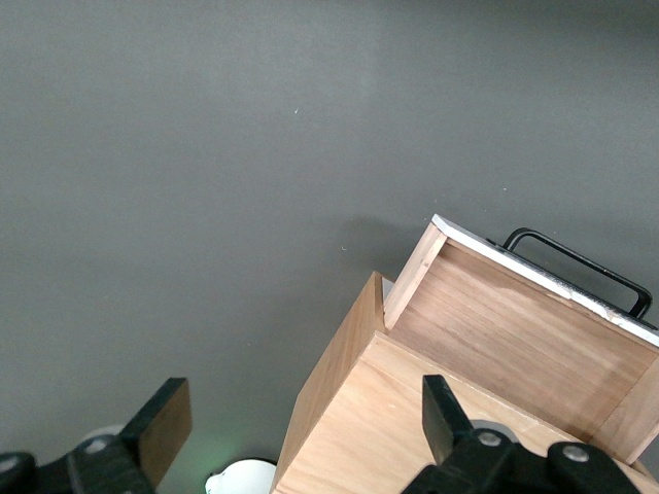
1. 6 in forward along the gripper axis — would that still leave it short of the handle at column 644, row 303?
Yes.
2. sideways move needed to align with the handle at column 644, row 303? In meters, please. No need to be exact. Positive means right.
0.34
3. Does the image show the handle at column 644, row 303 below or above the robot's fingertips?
Above.
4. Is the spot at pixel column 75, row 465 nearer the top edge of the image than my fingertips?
No.
